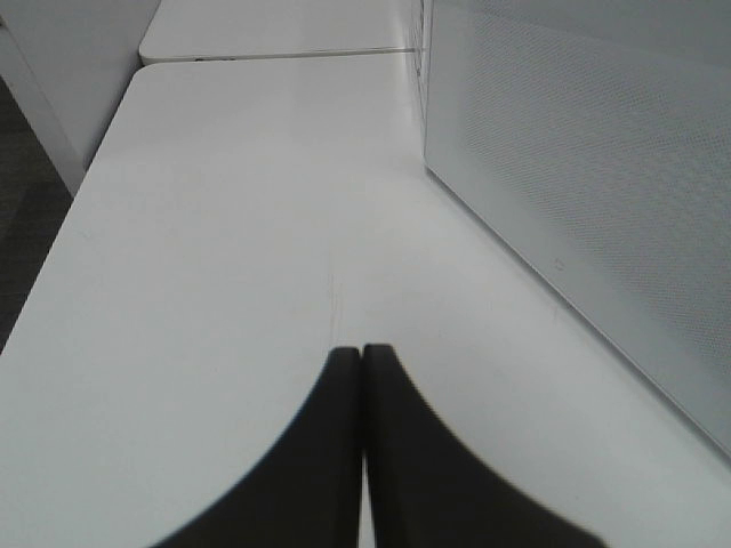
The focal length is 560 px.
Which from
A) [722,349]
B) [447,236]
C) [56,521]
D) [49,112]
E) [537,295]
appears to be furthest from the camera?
[49,112]

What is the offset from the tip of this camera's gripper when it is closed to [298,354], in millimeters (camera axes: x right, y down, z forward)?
(-47, 45, 287)

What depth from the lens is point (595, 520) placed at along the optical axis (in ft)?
1.064

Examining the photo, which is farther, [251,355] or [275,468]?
[251,355]

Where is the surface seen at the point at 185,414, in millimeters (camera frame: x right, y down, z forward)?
(-119, 111, 381)

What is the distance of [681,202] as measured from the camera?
29.3 centimetres

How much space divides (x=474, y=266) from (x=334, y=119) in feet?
0.811

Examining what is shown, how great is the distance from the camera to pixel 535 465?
1.136 ft

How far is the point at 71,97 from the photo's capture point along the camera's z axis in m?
0.563

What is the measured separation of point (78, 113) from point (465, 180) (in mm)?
394

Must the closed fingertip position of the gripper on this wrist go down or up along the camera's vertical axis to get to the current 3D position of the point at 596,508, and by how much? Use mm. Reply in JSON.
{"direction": "down", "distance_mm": 118}

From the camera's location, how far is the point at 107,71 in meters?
0.641

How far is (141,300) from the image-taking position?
450 millimetres

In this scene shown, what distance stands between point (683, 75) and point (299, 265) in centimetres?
30.1

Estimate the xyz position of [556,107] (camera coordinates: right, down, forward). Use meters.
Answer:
(0.118, -0.086, 0.346)

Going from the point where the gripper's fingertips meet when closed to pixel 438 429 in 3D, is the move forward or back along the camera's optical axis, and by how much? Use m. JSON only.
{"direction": "back", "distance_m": 0.036}

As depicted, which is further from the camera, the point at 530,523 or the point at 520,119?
the point at 520,119

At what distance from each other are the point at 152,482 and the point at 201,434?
3.9 centimetres

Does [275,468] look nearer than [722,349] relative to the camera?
Yes

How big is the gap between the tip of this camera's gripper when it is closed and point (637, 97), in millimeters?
247

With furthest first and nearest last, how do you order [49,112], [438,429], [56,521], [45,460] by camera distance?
1. [49,112]
2. [45,460]
3. [56,521]
4. [438,429]

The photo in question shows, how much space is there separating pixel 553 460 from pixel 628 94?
21.8 cm

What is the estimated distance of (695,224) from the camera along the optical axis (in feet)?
0.954

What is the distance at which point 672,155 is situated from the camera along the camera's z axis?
0.942 feet

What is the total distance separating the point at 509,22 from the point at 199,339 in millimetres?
306

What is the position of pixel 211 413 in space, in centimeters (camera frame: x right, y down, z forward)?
(-10.2, 11.1, 38.0)

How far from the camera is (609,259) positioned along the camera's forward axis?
35.9 cm
